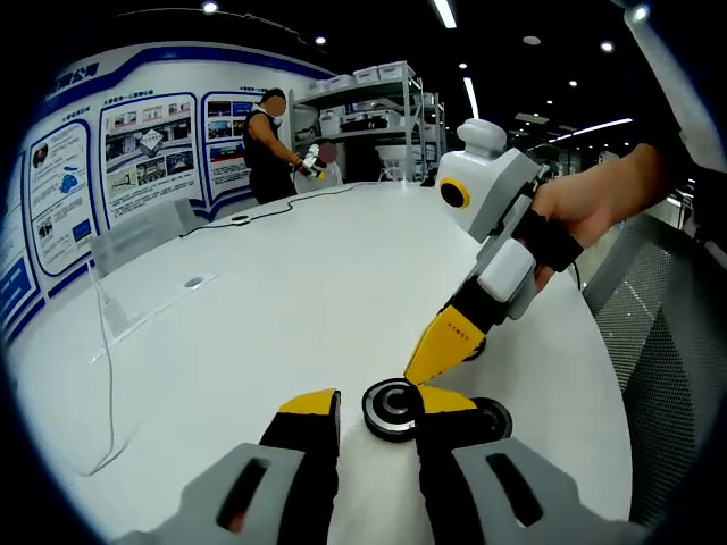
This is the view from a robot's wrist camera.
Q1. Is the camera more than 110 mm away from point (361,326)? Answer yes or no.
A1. yes

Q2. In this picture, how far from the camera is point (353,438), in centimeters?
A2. around 13.1 cm

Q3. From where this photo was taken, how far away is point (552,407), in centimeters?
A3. around 12.5 cm

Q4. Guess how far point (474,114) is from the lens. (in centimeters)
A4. around 441.2 cm

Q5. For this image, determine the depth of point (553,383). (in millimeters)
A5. around 144 mm

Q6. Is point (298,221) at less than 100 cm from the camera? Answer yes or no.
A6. yes

